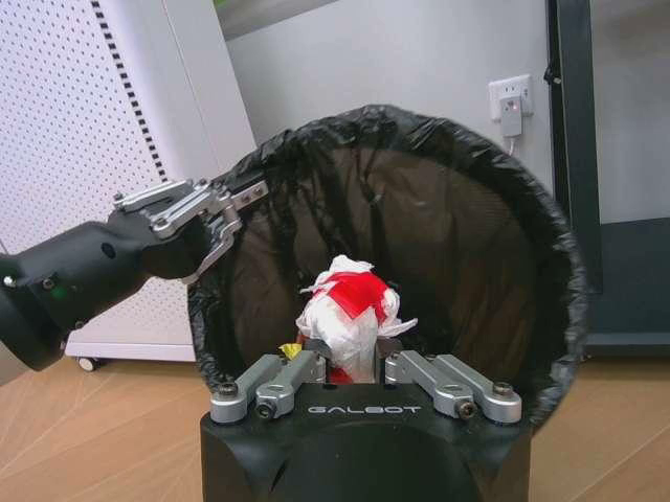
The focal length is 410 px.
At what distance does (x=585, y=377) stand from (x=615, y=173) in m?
0.453

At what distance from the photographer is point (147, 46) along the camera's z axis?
60.4 centimetres

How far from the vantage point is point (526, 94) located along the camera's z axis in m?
0.818

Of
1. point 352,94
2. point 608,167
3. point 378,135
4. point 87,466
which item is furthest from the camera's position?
point 352,94

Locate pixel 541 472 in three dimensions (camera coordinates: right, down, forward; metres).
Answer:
(0.266, 0.278, 0.514)

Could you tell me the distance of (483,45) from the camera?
32.46 inches

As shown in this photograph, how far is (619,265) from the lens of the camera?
732 millimetres

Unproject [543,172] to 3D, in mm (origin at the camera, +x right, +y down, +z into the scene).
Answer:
(458, -176, 879)

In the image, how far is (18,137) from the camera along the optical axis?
72.9 cm

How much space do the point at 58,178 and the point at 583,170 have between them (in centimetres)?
88.8

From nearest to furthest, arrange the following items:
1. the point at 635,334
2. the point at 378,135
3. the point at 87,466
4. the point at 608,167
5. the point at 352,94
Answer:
the point at 378,135, the point at 635,334, the point at 87,466, the point at 608,167, the point at 352,94

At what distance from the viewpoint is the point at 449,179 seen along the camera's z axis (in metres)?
0.288

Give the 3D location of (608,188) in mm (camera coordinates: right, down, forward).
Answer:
(585, -136, 858)

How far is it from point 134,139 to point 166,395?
0.507 metres

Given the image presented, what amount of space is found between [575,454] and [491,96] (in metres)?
0.671

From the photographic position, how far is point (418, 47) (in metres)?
0.871

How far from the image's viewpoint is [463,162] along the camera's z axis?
279mm

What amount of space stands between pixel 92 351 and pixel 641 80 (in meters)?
1.279

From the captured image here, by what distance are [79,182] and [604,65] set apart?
996mm

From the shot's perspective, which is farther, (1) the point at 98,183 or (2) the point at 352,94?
(2) the point at 352,94

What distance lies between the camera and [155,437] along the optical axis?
0.716 meters

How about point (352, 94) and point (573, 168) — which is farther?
point (352, 94)

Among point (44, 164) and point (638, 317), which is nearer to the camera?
point (638, 317)
